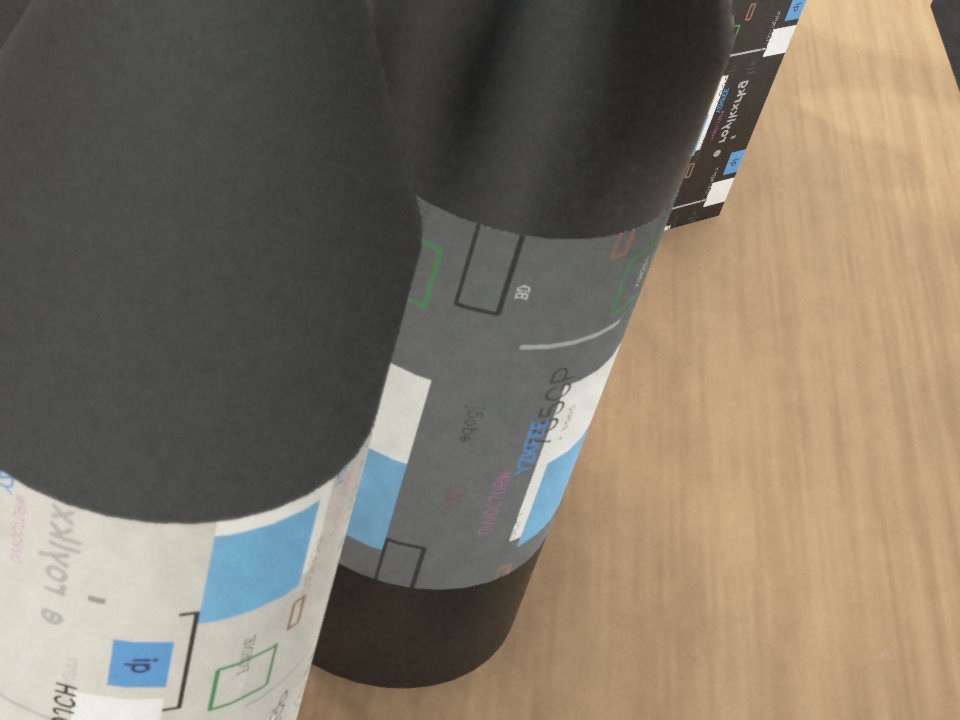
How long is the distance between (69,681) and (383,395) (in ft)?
0.36

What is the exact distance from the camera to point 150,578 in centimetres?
26.9

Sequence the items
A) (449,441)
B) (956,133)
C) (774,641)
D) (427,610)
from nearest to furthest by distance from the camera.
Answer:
(449,441), (427,610), (774,641), (956,133)

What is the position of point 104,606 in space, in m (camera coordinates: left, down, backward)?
(0.061, 0.040, -0.274)

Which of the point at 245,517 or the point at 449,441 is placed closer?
the point at 245,517

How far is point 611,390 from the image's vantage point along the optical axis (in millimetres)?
546

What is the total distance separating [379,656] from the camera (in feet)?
1.40

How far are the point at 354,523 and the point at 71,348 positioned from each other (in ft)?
0.55

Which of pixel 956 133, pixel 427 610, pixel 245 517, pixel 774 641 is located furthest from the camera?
pixel 956 133

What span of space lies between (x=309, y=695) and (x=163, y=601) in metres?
0.16

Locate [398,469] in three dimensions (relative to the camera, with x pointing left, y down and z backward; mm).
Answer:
(19, 25, -386)

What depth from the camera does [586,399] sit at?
15.30 inches

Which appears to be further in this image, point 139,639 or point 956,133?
point 956,133

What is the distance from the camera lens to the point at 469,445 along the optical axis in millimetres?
379

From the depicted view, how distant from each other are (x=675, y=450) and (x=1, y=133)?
326mm

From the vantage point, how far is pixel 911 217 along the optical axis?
66.8cm

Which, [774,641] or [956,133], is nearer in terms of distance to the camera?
[774,641]

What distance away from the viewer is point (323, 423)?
0.26m

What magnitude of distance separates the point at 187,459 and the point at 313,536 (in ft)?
0.13

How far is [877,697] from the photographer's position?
47.4 centimetres

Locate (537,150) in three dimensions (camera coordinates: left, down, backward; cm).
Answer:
(-1.1, -4.1, -32.6)

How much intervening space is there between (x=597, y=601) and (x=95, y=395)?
0.26 meters

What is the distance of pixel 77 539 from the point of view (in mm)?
264
